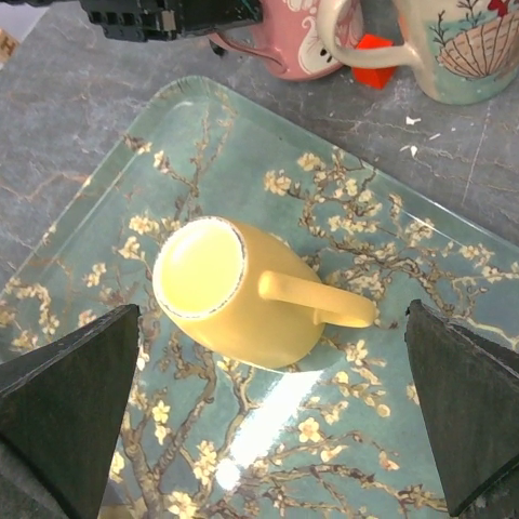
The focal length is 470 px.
Operator: If you were aiming the camera, would you swing it left or right to put the cream mug located at x=465, y=35 dead centre?
Robot: right
Operator: Which way should the gripper move sideways to back away from the cream mug located at x=465, y=35, right or left, from the camera's view?
Robot: left
Operator: In a NumPy image array indexed as img[row, col] with row 0 at the top, is the row index of the yellow mug located at x=245, y=297 larger than that of the pink mug located at x=290, y=49?
Robot: yes
